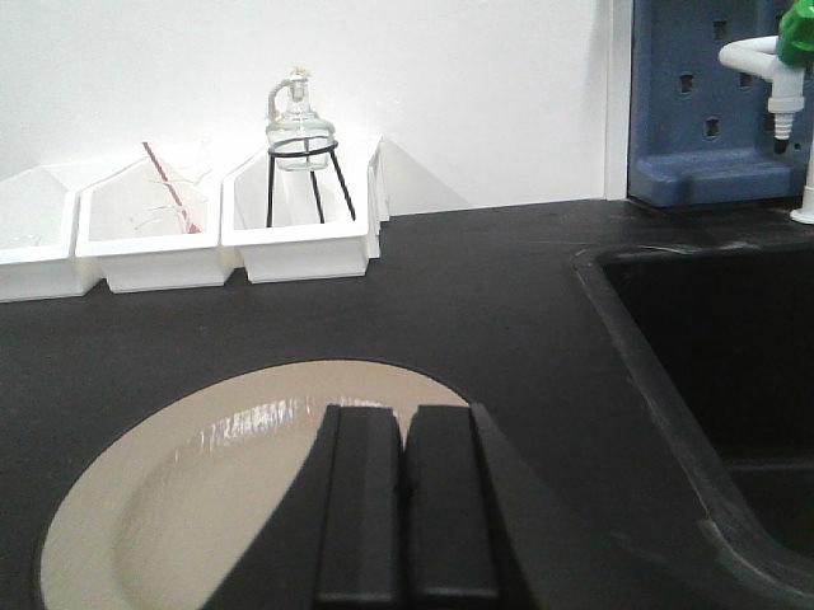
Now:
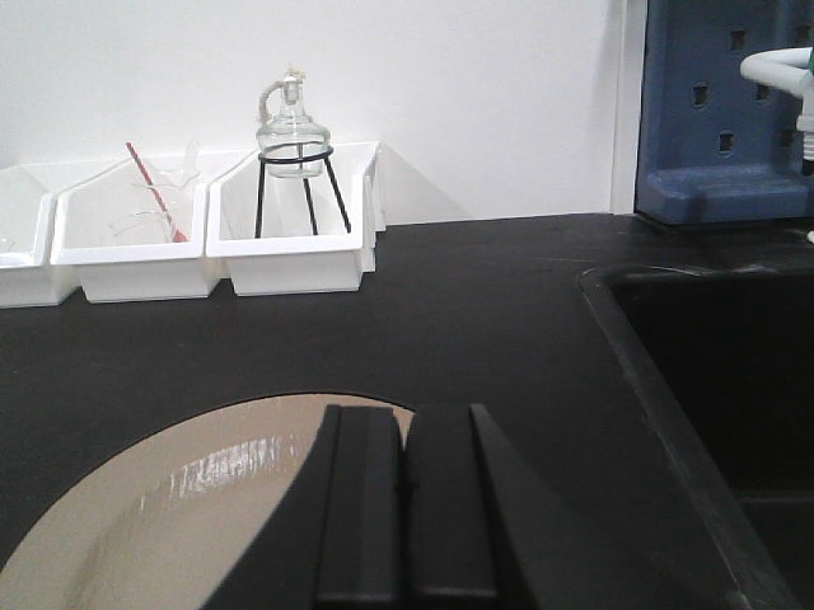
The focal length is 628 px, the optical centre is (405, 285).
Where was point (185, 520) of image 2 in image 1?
[215, 469]
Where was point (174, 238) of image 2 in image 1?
[190, 229]
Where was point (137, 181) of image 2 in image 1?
[154, 177]
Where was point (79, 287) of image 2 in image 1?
[103, 278]
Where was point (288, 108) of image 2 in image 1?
[294, 105]
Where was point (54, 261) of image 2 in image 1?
[78, 253]
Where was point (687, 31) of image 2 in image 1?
[672, 22]
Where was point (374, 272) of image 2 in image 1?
[379, 258]
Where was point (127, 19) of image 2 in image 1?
[140, 25]
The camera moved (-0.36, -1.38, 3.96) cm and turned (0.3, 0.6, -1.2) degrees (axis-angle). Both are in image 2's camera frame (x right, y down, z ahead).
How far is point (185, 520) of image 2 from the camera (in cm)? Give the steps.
In image 1: (215, 469)
Lens distortion: small
Without the rotation = (215, 469) rotated by (-0.3, -0.6, 1.2) degrees = (204, 469)
Parallax in y = 469 - 520 = -51 px
Pixels from centre = 469 - 285 = 184 px
Depth = (focal length * move down - pixels from centre * move ahead) / parallax = (628 * (-1.38) - 184 * 3.96) / (-51) = (-866.64 - 728.64) / (-51) = -1595.28 / (-51) = 31.3 cm
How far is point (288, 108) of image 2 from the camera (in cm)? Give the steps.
In image 1: (294, 105)
Lens distortion: small
Without the rotation = (294, 105) rotated by (-0.3, -0.6, 1.2) degrees = (291, 106)
Parallax in x = 291 - 288 = 3 px, too small to triangulate
Depth by eye ≈ 66.7 cm
